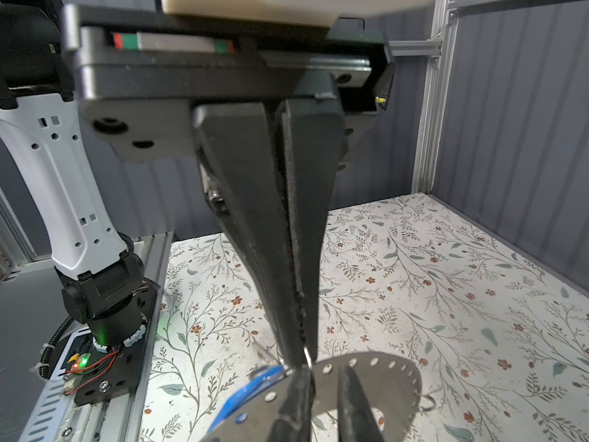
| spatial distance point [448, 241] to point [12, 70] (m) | 0.71 |
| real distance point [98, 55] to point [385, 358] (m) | 0.13 |
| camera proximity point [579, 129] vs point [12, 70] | point [12, 70] |
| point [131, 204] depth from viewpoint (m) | 0.73 |
